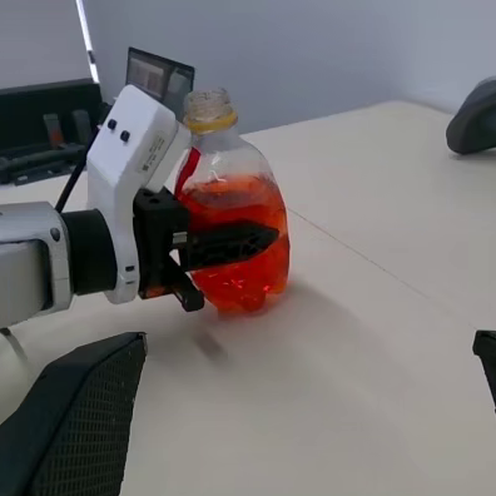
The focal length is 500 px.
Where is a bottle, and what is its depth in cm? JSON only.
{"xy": [224, 182], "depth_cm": 29.3}
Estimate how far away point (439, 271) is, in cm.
39.2
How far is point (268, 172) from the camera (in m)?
0.31
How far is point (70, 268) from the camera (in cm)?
26.1
